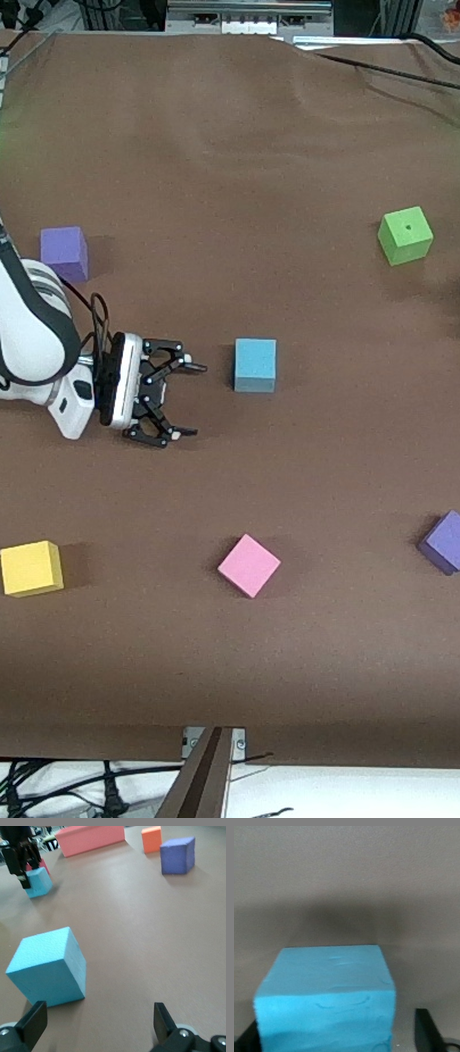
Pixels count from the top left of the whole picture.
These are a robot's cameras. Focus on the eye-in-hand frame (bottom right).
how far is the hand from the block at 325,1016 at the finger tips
0.061 metres away.

